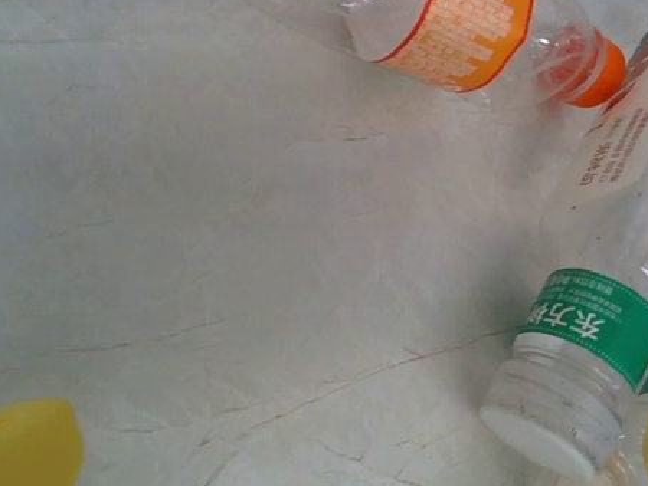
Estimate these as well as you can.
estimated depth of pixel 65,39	16.7 cm.
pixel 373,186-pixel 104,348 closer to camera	Pixel 104,348.
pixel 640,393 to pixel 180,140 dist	18.9 cm.
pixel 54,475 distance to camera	9.1 cm.
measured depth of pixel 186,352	16.6 cm.
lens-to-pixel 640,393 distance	20.9 cm.
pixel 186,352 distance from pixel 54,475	7.5 cm.
